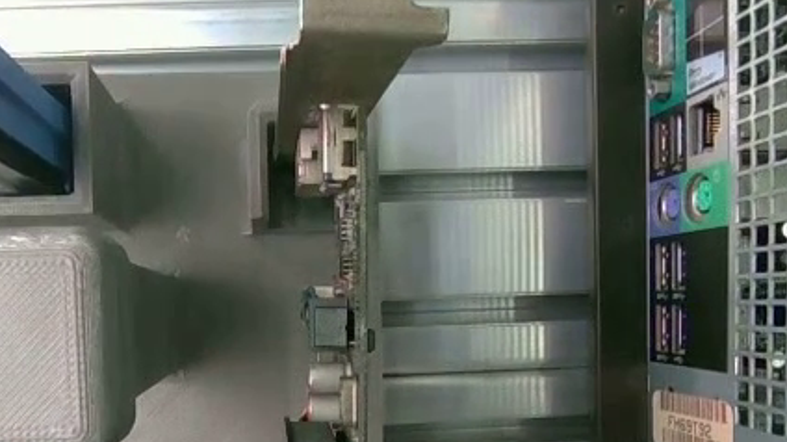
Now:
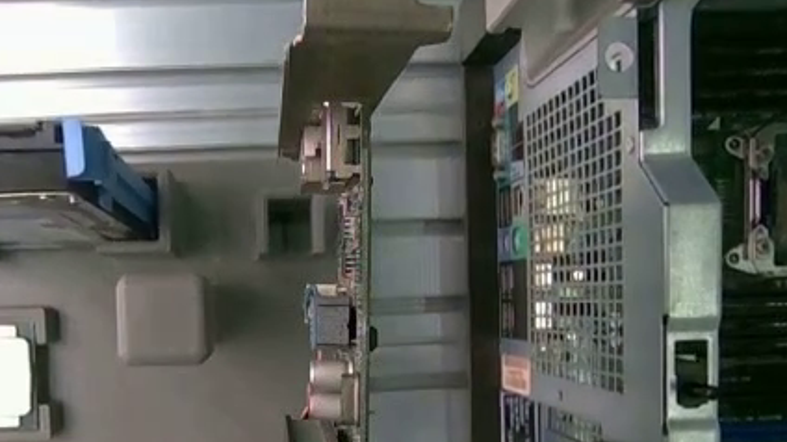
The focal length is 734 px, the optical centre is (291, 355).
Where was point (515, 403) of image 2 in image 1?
out of view
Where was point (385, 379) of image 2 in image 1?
[447, 427]
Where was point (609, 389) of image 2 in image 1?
out of view
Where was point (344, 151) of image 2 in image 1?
moved
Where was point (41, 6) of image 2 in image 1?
out of view
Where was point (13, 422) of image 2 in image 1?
out of view
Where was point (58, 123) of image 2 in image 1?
out of view
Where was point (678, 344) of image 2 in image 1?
out of view
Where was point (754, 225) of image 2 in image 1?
out of view
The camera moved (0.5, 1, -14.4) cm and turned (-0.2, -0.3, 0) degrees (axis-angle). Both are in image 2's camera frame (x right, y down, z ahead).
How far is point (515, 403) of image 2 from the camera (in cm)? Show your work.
Same point in image 1: out of view, so can't triangulate
Depth ≈ 36.7 cm
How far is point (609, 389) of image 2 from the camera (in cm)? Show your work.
Same point in image 1: out of view, so can't triangulate
Depth ≈ 25.0 cm
